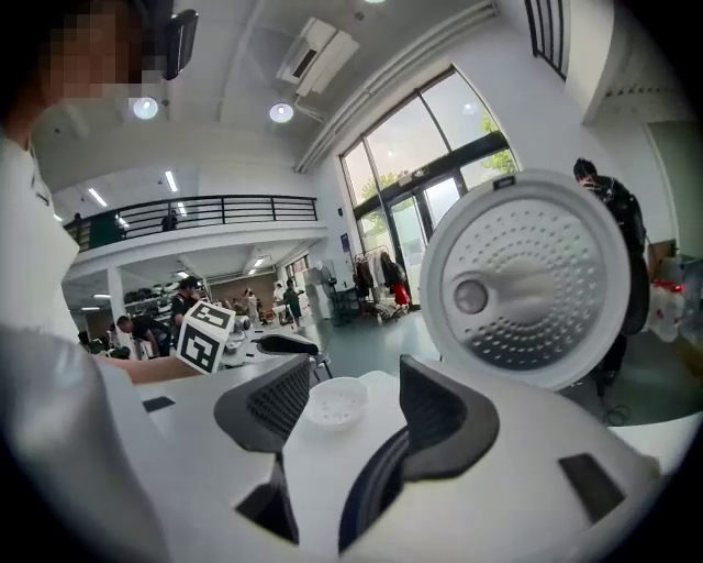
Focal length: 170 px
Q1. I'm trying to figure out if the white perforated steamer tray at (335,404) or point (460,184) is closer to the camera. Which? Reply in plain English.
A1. Of the white perforated steamer tray at (335,404) and point (460,184), nearest the camera position is the white perforated steamer tray at (335,404).

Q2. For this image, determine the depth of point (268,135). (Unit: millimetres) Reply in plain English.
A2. From the lens, point (268,135) is about 3870 millimetres away.

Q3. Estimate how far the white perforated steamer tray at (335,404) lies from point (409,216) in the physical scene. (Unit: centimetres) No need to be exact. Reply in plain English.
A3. The real-world distance between point (409,216) and the white perforated steamer tray at (335,404) is approximately 335 centimetres.

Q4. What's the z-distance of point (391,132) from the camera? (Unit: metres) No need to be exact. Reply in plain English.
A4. From the lens, point (391,132) is about 2.94 metres away.

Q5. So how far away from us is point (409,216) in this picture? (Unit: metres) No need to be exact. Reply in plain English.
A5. The camera sees point (409,216) at a depth of 3.15 metres.

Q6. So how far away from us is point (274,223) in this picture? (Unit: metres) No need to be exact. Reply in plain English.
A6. Point (274,223) sits 3.76 metres from the camera.

